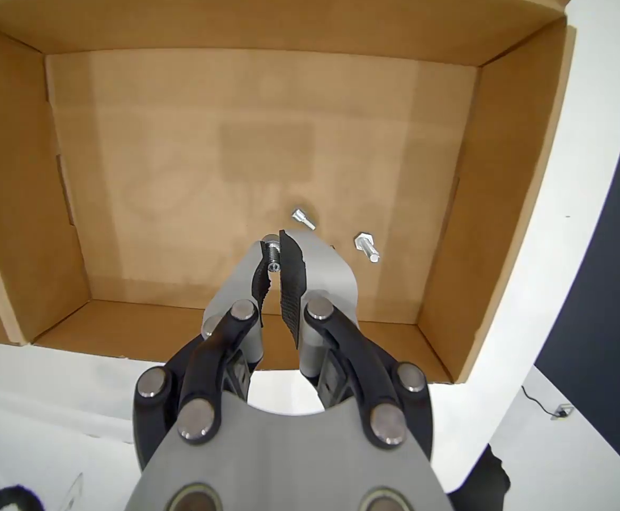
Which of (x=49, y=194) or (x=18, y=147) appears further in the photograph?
(x=49, y=194)

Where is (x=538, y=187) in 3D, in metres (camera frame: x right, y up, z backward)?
(0.116, 0.034, -0.127)

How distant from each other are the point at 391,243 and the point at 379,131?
8.4 cm

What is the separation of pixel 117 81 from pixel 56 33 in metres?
0.04

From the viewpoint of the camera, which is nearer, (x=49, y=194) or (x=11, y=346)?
(x=49, y=194)

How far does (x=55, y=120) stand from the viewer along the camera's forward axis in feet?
0.55

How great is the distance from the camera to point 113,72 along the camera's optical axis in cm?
15.9

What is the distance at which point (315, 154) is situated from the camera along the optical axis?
18.2 cm

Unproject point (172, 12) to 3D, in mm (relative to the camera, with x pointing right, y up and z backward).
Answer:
(-78, 138, -128)

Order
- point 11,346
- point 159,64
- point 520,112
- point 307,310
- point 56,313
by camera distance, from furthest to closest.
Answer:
1. point 11,346
2. point 56,313
3. point 159,64
4. point 520,112
5. point 307,310

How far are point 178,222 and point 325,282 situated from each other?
0.15m

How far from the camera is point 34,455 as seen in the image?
0.33 metres

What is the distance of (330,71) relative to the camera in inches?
6.41

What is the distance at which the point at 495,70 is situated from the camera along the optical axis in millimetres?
150

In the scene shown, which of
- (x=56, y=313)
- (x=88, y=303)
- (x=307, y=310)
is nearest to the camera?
(x=307, y=310)

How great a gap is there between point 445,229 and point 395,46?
0.428 feet

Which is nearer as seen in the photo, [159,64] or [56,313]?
[159,64]

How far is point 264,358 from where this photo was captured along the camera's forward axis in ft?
0.59

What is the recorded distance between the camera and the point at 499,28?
0.401ft

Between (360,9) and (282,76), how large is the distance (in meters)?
0.06

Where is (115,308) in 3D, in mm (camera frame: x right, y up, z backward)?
(-174, -48, -212)

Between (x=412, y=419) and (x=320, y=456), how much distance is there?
0.085 ft

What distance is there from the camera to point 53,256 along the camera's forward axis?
0.591ft
